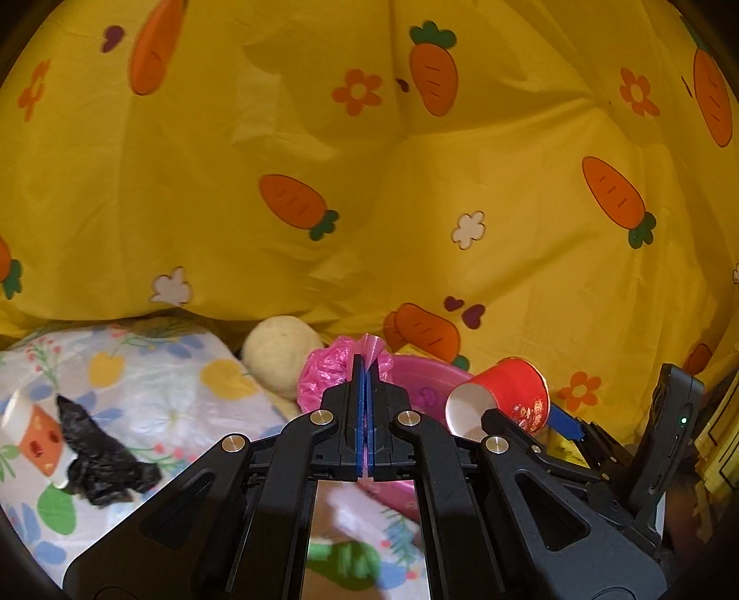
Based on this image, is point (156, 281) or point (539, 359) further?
point (539, 359)

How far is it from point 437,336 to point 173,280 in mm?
461

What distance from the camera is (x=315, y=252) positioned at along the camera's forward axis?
1.767 feet

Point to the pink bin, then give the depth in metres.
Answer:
(427, 374), 0.410 metres

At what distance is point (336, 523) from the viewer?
20.7cm

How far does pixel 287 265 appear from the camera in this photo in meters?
0.518

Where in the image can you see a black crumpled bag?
(99, 457)

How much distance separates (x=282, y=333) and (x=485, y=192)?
405mm

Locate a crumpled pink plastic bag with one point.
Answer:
[319,381]

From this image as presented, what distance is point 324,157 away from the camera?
43.1 centimetres

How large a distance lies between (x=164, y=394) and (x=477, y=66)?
612mm

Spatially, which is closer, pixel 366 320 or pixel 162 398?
pixel 162 398

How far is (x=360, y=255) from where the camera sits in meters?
0.573

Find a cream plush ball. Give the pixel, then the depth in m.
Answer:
(277, 356), 0.403 m

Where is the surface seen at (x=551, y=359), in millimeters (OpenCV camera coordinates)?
(320, 112, 398)

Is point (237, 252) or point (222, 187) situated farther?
point (237, 252)

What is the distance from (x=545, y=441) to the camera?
0.356 meters

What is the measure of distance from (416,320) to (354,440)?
455 millimetres

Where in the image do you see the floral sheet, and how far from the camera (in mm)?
(162, 393), 259 mm

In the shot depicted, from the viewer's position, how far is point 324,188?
1.531ft

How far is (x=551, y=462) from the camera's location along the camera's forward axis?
0.353 feet

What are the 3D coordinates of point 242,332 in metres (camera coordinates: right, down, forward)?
(-0.219, 0.067, 0.465)
